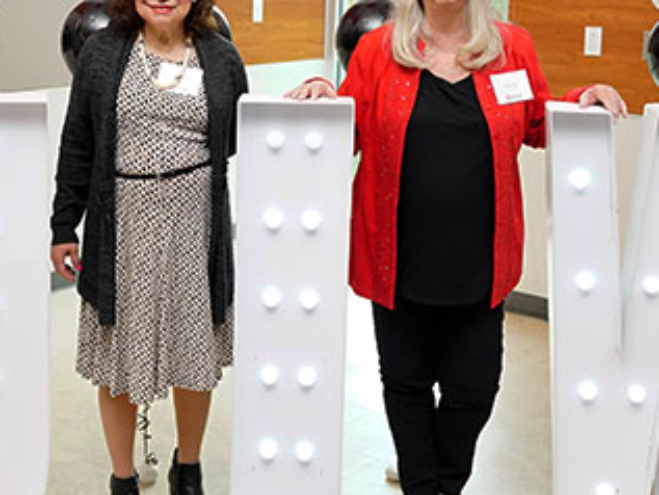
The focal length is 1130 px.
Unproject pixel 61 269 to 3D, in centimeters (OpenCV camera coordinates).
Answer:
(-65, 5, 273)

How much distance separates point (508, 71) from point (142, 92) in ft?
2.83

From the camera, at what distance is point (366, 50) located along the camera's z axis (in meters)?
2.77

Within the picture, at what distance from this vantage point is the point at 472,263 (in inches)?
107

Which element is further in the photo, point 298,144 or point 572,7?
point 572,7

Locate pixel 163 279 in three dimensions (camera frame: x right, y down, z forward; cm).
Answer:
(-39, 7, 267)

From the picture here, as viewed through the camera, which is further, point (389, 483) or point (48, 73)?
point (48, 73)

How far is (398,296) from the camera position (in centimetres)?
278

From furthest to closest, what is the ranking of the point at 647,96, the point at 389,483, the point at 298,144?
the point at 647,96, the point at 389,483, the point at 298,144

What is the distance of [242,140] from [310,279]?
0.37 m

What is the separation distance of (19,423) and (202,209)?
67 centimetres

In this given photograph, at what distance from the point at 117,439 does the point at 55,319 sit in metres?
2.01

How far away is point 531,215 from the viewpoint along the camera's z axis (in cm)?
502

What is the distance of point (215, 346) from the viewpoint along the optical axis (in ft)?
9.21

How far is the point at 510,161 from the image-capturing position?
8.86 feet

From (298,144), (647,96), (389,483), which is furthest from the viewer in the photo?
(647,96)

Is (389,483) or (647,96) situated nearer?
(389,483)

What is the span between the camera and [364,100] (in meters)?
2.73

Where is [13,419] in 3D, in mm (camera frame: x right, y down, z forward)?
(-754, 407, 2701)

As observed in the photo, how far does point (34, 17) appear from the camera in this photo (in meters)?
4.64

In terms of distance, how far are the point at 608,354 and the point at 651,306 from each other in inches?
6.3

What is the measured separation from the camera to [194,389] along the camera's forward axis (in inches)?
110

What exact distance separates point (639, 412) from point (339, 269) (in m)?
0.85
